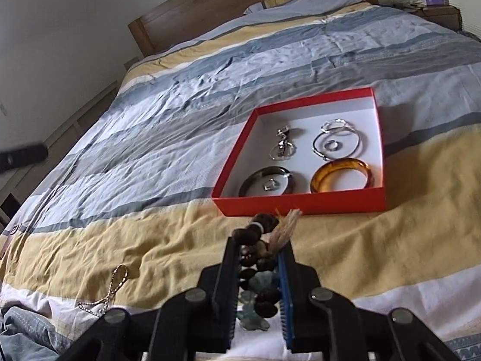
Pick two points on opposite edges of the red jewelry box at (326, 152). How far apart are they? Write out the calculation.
True size ≈ 21.4 cm
Opposite edges: (227, 158), (382, 149)
Size in the image = √((382 − 227)² + (158 − 149)²) = 155 px
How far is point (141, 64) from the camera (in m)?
1.58
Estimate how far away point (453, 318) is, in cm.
14.0
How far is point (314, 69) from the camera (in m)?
0.62
